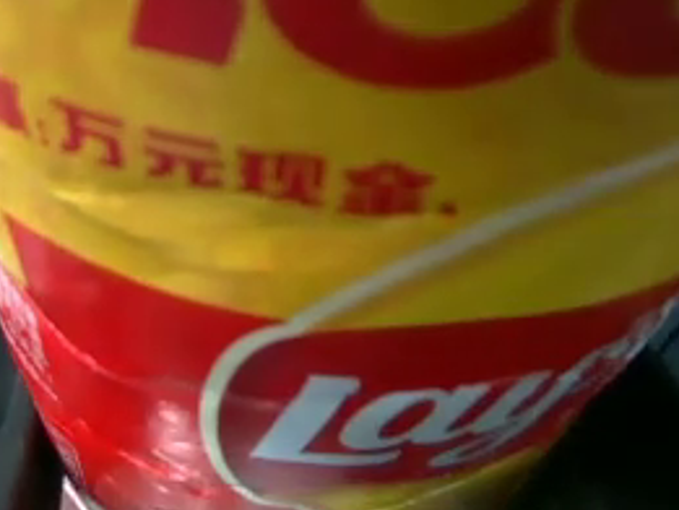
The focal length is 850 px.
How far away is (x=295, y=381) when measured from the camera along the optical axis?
0.06 m

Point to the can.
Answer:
(368, 180)

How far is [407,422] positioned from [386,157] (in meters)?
0.03

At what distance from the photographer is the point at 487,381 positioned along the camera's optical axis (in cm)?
6.4

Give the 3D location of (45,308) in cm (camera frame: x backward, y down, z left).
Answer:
(-6.0, 0.4, 2.1)

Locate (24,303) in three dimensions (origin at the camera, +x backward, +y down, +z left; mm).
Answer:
(-61, 4, 24)

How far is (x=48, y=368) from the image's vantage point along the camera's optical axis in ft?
0.22

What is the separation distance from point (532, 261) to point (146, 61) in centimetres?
2.6

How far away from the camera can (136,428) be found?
0.226ft

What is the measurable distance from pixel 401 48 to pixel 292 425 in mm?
35

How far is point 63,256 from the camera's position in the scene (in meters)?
0.05

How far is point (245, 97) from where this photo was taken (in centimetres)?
4.2

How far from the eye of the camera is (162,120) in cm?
4.3

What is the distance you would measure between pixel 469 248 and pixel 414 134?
0.033 feet

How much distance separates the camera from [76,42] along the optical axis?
0.04m
